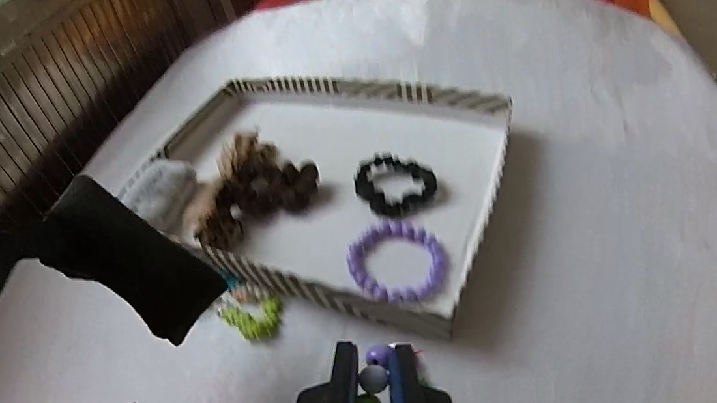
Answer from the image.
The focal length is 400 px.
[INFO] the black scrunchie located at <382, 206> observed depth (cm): 30.4
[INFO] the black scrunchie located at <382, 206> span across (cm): 6.7
